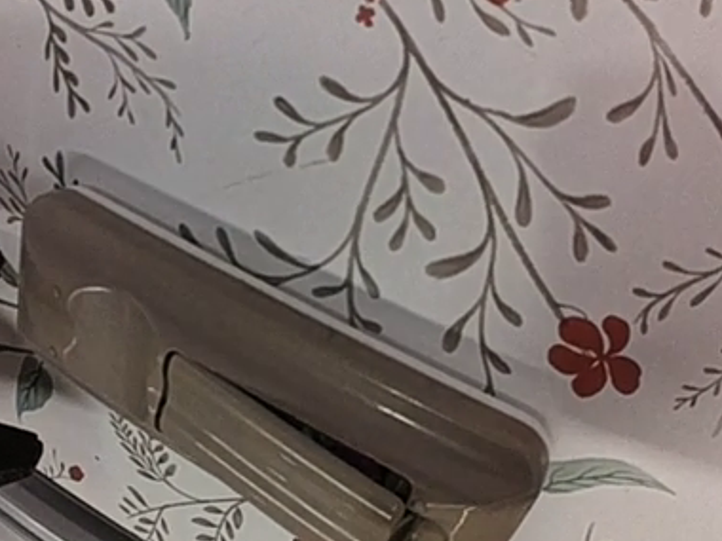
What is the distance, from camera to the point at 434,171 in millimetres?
118

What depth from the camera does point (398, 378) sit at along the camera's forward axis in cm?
11.7

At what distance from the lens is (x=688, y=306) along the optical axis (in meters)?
0.107

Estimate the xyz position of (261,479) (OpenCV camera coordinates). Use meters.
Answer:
(-0.020, 0.041, 0.122)

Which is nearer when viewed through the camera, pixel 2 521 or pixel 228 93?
pixel 228 93

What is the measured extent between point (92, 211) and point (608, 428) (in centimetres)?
12.0

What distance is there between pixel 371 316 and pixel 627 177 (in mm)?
58

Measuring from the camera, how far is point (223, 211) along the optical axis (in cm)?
13.9

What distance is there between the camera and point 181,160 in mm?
139

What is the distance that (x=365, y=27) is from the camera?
4.49 inches

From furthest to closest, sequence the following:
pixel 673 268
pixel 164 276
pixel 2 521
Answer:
pixel 2 521, pixel 164 276, pixel 673 268

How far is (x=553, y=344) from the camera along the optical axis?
0.392 ft

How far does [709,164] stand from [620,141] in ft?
0.053

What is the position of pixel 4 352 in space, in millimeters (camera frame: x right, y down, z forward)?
(-118, 27, 192)

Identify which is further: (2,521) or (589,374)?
(2,521)

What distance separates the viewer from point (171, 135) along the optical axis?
0.138m

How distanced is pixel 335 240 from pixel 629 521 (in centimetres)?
8.7

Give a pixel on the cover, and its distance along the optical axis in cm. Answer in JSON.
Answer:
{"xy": [274, 466], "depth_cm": 12.0}
